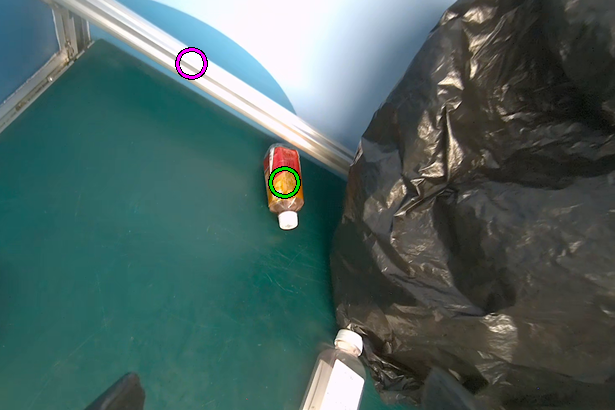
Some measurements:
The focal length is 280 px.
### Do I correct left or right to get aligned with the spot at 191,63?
Left

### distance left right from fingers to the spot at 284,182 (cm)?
Right: 0.8 cm

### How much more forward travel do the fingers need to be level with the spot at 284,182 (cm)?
About 36.1 cm

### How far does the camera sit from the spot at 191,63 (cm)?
About 41.6 cm

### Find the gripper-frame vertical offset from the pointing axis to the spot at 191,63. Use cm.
Up: 9.2 cm

